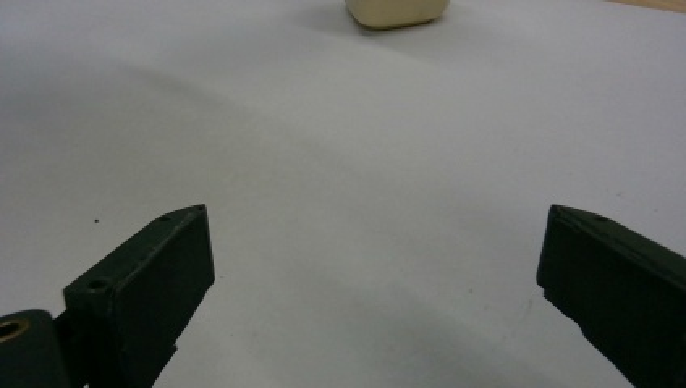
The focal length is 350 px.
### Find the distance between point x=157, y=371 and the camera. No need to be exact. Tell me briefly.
That's 3 inches.

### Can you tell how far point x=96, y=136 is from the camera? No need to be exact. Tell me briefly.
It's roughly 9 inches from the lens.

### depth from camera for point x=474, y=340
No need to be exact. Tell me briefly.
Estimated at 5 inches.

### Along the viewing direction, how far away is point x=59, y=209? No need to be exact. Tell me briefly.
I'd say 7 inches.

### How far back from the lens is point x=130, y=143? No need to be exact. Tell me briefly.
It's about 9 inches away.

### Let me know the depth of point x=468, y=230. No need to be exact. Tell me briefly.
6 inches or so.

